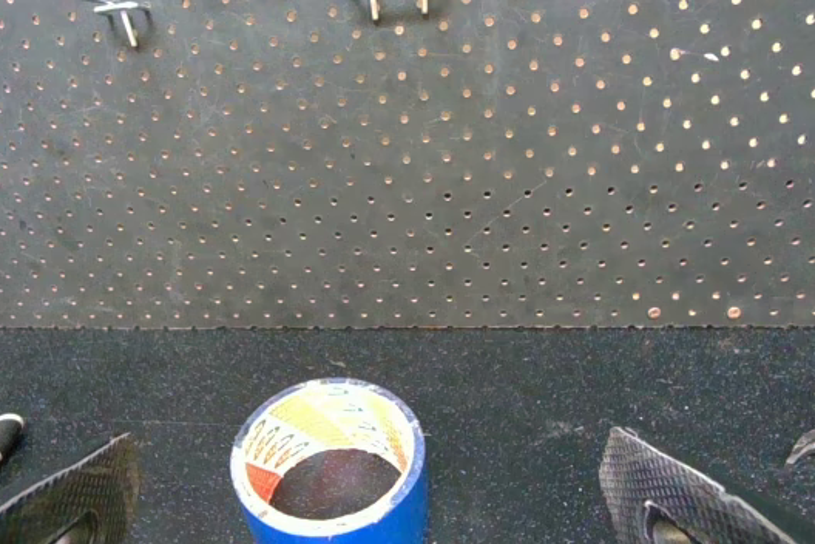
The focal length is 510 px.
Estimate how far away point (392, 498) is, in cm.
20.4
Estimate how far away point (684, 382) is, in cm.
31.1
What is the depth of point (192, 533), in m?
0.26
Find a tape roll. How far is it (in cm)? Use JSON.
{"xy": [334, 414], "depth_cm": 27.5}
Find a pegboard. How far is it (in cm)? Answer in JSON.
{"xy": [491, 163], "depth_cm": 32.6}
